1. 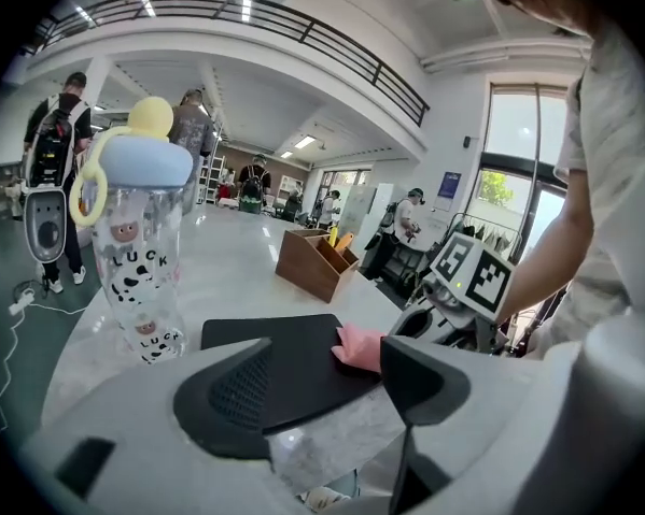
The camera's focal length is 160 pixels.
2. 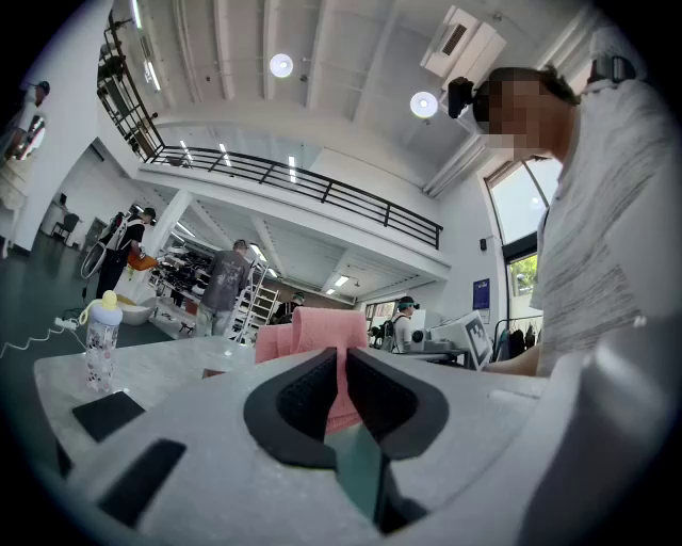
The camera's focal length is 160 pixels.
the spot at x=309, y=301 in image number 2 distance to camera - 5.861 metres
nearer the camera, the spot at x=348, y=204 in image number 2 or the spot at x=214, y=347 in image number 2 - The spot at x=214, y=347 in image number 2
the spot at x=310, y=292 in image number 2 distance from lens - 5.906 metres
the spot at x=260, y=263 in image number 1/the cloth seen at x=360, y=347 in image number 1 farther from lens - The spot at x=260, y=263 in image number 1
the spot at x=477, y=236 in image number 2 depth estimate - 2.237 metres
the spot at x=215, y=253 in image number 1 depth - 0.397 metres
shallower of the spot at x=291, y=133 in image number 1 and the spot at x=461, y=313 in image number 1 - The spot at x=461, y=313 in image number 1
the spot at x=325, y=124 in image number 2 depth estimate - 2.920 metres
